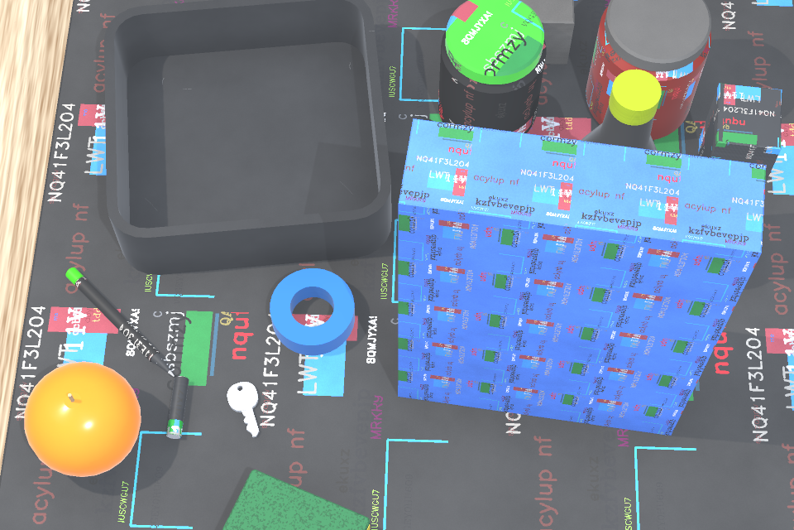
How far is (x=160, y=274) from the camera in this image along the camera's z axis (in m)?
1.12

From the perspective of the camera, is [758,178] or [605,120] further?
[605,120]

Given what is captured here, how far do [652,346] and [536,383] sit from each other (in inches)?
4.30

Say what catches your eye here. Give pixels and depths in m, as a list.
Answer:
- pen (117,319): 1.091 m
- box (567,272): 0.853 m

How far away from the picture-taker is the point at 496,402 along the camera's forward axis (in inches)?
41.48

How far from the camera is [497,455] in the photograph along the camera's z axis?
105.5 cm

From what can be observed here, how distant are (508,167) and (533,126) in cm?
36.2

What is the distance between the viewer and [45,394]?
1.00m

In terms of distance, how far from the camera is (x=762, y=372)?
1083 mm

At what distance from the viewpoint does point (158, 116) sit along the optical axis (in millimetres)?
1173

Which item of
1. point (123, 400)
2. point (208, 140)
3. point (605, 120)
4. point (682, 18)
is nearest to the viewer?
point (605, 120)

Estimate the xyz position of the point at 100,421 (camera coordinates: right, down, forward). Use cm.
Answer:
(-19.7, 10.4, 99.6)

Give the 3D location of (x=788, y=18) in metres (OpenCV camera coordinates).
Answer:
(0.319, -0.200, 1.217)

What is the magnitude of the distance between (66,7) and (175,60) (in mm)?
954

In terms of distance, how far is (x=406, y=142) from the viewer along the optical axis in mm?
1166

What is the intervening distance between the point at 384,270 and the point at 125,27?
274mm

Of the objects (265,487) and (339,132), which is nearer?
(265,487)

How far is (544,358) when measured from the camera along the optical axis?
97.1 cm
